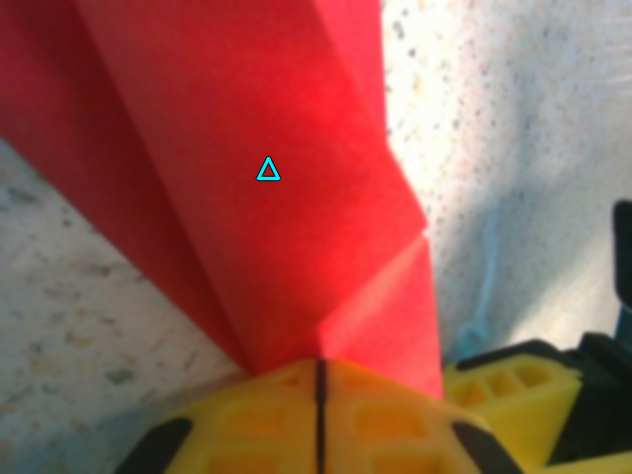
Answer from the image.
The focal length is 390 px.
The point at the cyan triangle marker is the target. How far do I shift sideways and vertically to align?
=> Left: 1.0cm, up: 5.2cm
